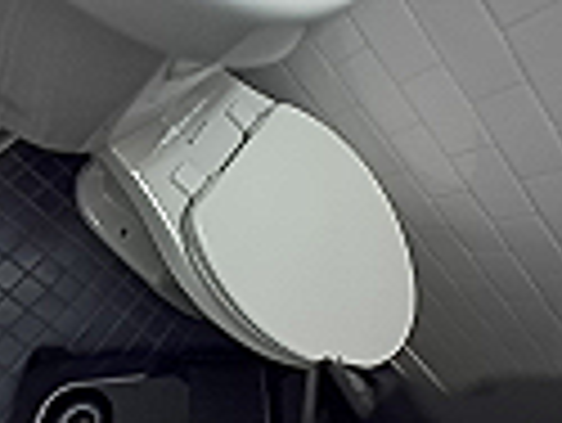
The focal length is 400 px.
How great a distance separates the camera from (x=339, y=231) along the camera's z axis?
642 mm

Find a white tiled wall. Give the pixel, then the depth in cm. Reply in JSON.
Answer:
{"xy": [523, 168], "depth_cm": 62.1}

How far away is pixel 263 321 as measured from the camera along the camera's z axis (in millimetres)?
526

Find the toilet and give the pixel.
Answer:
(132, 213)

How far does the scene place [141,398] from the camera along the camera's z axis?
617mm

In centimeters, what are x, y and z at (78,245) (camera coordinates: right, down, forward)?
(-43.9, 7.3, 85.1)

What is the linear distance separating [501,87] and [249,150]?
35.2 cm

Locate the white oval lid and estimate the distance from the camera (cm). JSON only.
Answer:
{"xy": [303, 240], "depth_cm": 59.6}

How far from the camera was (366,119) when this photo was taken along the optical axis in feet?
2.315

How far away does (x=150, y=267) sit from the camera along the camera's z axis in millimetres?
904

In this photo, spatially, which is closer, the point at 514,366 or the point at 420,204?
the point at 420,204

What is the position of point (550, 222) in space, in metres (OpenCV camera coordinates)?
(0.433, 0.018, 0.663)

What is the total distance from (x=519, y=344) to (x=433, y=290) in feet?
0.722

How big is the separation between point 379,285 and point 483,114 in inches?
11.91

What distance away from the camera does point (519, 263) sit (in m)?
0.758

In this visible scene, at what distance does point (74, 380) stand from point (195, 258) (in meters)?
0.272

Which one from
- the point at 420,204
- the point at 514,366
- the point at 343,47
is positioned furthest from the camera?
the point at 514,366

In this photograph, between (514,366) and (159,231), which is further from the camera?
(514,366)

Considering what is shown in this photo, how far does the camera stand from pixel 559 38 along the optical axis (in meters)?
0.485

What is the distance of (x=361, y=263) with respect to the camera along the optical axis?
65.6 centimetres
